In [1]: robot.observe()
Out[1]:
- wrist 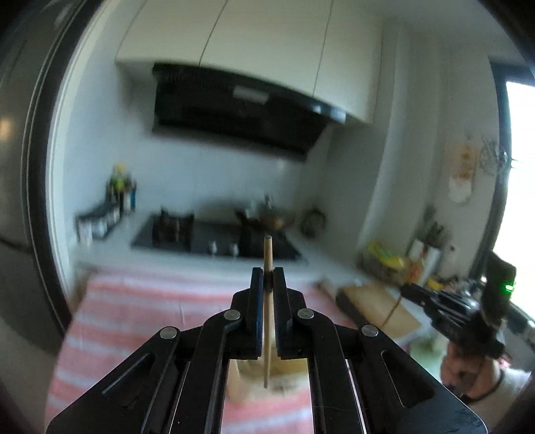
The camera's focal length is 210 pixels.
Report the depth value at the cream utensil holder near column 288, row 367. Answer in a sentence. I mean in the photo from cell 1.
It's 0.350 metres away.
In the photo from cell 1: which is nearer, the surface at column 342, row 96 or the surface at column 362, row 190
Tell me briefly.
The surface at column 342, row 96, it seems.
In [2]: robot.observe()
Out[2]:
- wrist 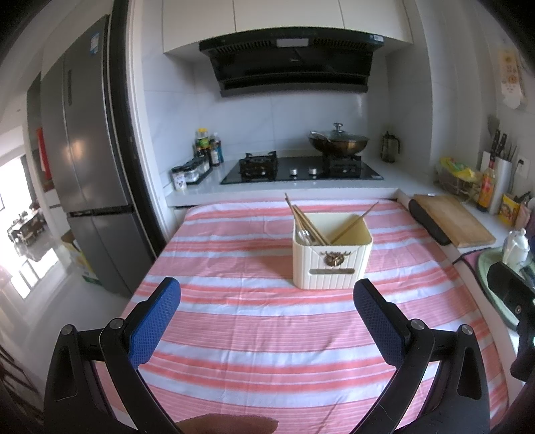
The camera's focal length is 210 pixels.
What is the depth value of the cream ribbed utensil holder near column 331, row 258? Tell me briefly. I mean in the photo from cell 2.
0.381 metres or so.
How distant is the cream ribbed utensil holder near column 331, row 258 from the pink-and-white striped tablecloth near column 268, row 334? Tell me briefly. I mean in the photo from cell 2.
Looks like 0.189 metres.
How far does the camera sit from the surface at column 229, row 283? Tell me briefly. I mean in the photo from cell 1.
Approximately 0.683 metres.
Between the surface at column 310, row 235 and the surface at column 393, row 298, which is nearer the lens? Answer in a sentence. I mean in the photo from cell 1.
It looks like the surface at column 393, row 298 is nearer.
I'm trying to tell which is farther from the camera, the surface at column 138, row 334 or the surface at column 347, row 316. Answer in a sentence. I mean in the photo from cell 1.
The surface at column 347, row 316 is further.
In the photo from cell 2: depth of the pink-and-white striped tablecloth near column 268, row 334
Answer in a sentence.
The camera is 0.349 metres from the pink-and-white striped tablecloth near column 268, row 334.
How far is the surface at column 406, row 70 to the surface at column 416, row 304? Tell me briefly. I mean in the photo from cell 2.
Around 1.157 metres, point to point.
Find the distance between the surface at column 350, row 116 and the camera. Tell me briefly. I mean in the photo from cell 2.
About 1.122 metres from the camera.
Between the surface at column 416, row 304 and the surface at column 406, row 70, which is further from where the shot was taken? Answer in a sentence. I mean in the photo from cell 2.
That's the surface at column 406, row 70.
